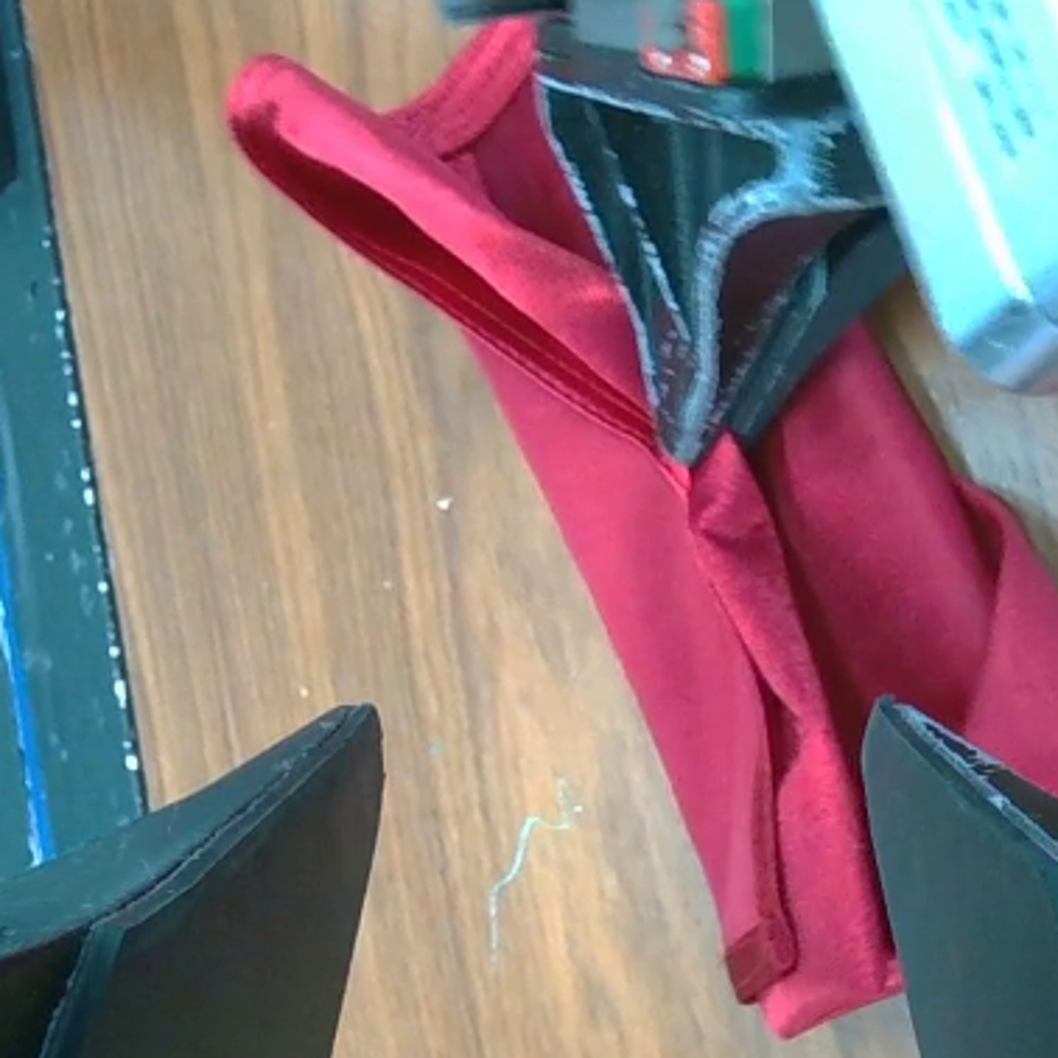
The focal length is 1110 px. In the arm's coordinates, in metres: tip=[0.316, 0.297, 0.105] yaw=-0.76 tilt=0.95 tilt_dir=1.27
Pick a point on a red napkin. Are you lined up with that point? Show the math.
Red napkin: pixel (715, 563)
Where the gripper would land, going straight down: (786, 683)
Gap right in the picture ≈ -0.016 m
Gap up in the picture ≈ 0.021 m
Picture right, in the arm's axes = (cos(yaw), sin(yaw)) = (cos(-0.76), sin(-0.76)) = (0.725, -0.689)
Picture up, in the arm's axes = (-sin(yaw), cos(yaw)) = (0.689, 0.725)
Move = gap right · picture right + gap up · picture up = -0.016 · (0.725, -0.689) + 0.021 · (0.689, 0.725) = (0.003, 0.026) m
Target = tip + move = (0.316, 0.297) + (0.003, 0.026) = (0.319, 0.323) m
Distance to move = √(0.003² + 0.026²) = 0.026 m
Lined up (within 0.02 m)? 0.026 ≥ 0.02, so no
